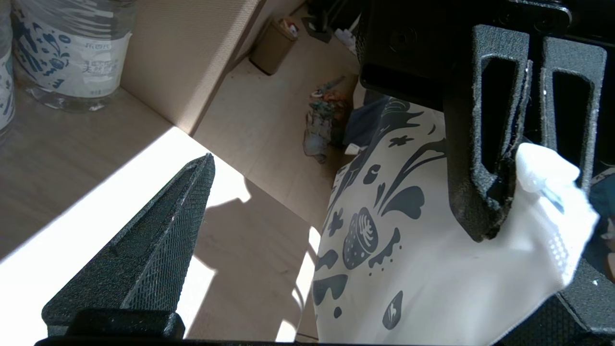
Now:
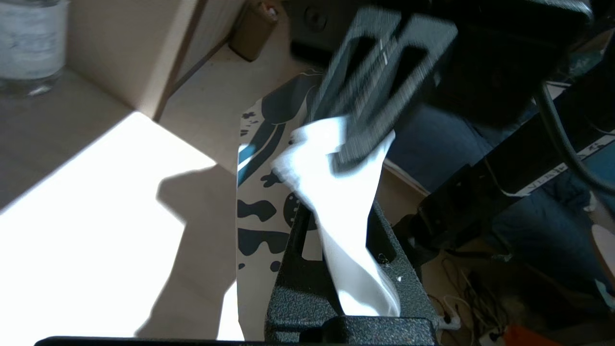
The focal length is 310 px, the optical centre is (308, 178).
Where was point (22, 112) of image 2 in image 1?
[82, 125]
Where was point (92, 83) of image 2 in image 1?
[138, 100]
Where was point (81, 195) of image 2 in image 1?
[128, 201]
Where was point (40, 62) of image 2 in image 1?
[102, 83]
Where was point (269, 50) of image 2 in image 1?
[287, 64]
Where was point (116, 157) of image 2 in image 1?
[158, 168]
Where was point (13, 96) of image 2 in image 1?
[76, 111]
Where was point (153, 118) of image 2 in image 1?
[190, 132]
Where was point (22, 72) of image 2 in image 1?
[87, 92]
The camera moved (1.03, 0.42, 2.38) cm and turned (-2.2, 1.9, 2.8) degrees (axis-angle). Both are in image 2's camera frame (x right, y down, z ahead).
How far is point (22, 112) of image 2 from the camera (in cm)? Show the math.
In image 1: (82, 125)
Lens distortion: small
Corrected for the turn = (82, 125) rotated by (2.2, -1.9, -2.8) degrees = (62, 123)
Parallax in x = 62 - 22 = 40 px
Pixels from centre = 62 - 308 = -246 px
Depth = (focal length × move right - pixels from centre × move ahead) / parallax = (310 × 1.03 - (-246) × 2.38) / 40 = (319.3 - (-585.48)) / 40 = 904.78 / 40 = 22.6 cm
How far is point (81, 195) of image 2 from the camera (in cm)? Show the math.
In image 1: (128, 201)
Lens distortion: small
Corrected for the turn = (128, 201) rotated by (2.2, -1.9, -2.8) degrees = (116, 199)
Parallax in x = 116 - 81 = 35 px
Pixels from centre = 116 - 308 = -192 px
Depth = (focal length × move right - pixels from centre × move ahead) / parallax = (310 × 1.03 - (-192) × 2.38) / 35 = (319.3 - (-456.96)) / 35 = 776.26 / 35 = 22.2 cm
